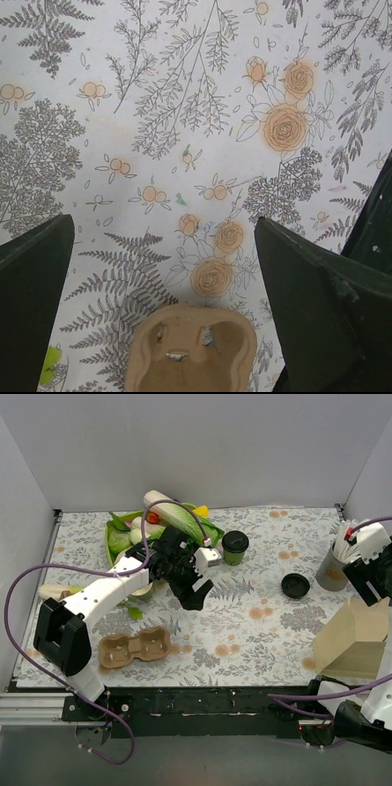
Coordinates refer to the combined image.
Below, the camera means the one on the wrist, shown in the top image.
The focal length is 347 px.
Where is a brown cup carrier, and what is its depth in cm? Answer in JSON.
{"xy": [192, 350], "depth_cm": 32.4}
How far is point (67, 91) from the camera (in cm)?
26.0
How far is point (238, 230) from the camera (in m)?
0.308
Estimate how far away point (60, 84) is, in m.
0.258
